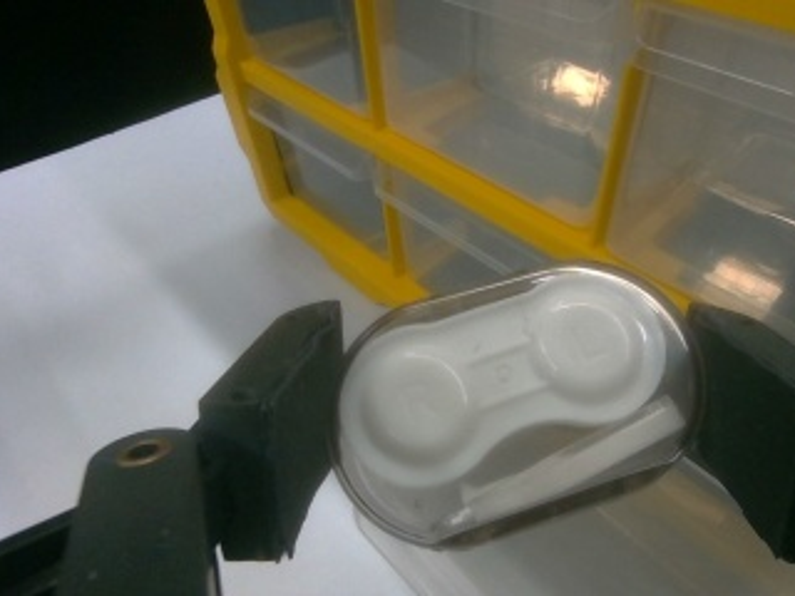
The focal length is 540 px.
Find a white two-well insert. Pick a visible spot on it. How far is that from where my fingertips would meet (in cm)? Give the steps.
Where the fingertips would meet: at (506, 329), depth: about 11.2 cm
White two-well insert: at (517, 398), depth: about 7.3 cm
Forward = object depth - fingertip depth = 7.3 - 11.2 = -3.9 cm
Right of the fingertips: about -0.2 cm
Down from the fingertips: about 0.7 cm
Distance = sqrt(forward^2 + right^2 + down^2) = sqrt((-3.9)^2 + (-0.2)^2 + 0.7^2) = 4.0 cm
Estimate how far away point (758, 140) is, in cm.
13.8
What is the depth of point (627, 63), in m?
0.15
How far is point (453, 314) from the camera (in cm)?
8.0
